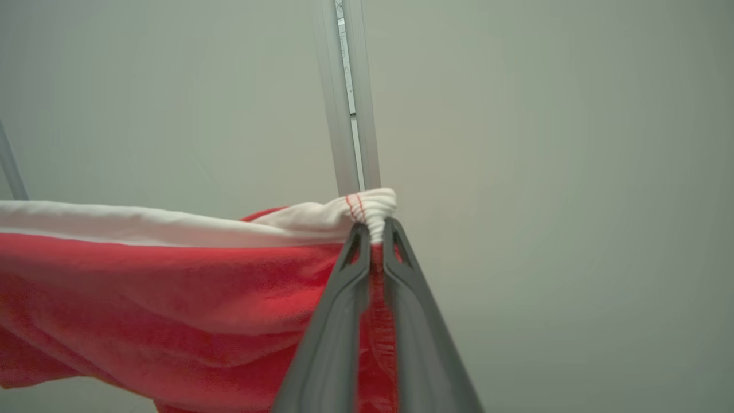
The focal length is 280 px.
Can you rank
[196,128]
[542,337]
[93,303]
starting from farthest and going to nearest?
[196,128], [542,337], [93,303]

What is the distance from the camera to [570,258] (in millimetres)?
427

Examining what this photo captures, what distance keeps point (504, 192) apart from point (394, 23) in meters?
0.298

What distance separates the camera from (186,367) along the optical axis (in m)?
0.152

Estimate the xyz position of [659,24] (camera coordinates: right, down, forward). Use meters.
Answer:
(0.372, -0.230, 0.338)

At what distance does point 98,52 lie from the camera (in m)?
0.521

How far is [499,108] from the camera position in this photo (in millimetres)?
403

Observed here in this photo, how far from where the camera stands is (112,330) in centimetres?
14.7

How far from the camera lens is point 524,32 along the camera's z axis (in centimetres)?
37.1

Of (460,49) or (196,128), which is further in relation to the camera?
(196,128)

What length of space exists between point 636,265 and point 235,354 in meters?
0.533

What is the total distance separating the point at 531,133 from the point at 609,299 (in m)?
0.283

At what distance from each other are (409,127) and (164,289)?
1.265 ft

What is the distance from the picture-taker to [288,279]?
0.125 metres

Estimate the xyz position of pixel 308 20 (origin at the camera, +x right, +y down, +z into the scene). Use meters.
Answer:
(-0.088, -0.275, 0.420)

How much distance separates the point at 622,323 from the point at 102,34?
103.0 cm

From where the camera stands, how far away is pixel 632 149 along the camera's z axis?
0.376 metres

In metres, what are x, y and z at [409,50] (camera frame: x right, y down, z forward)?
(0.062, -0.226, 0.412)

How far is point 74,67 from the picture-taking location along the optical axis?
1.786ft

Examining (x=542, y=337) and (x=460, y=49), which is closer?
(x=460, y=49)

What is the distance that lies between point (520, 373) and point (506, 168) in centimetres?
36.2

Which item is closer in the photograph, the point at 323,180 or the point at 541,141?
the point at 541,141

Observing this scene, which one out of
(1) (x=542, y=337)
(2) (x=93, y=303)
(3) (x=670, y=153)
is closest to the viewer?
(2) (x=93, y=303)
